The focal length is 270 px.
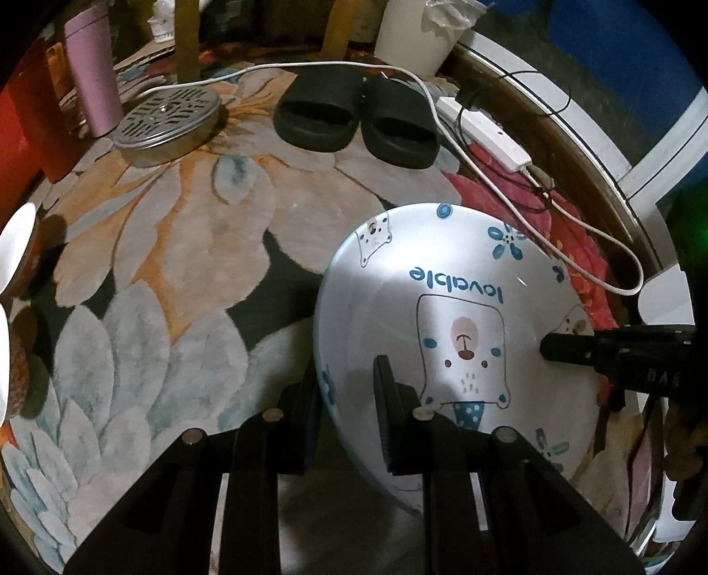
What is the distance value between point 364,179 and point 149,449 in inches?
11.88

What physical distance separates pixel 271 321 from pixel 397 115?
260 mm

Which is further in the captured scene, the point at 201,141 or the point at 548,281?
the point at 201,141

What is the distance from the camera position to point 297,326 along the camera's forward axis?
0.19 metres

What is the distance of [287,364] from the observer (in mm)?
176

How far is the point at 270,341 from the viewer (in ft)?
0.59

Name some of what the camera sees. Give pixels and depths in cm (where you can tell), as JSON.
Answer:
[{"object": "round metal grate lid", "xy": [168, 115], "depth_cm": 19.8}, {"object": "bear-print plate", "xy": [447, 319], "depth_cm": 15.5}, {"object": "pink tumbler", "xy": [90, 66]}, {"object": "floral carpet", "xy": [186, 274], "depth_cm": 18.0}]

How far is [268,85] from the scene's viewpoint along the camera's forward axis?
1.010 ft

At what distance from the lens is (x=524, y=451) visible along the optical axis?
0.191 feet

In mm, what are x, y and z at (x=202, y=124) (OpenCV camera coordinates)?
(-158, -179, 211)

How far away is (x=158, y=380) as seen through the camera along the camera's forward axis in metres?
0.15

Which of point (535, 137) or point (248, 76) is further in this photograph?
point (535, 137)

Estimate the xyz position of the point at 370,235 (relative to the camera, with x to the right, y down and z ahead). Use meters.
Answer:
(0.009, -0.032, 0.144)

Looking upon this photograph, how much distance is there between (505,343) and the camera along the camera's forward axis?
155mm

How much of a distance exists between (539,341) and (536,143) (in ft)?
1.68

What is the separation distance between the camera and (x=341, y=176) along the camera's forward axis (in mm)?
254

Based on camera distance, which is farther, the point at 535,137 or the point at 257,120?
the point at 535,137

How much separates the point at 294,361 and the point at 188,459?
0.401 ft
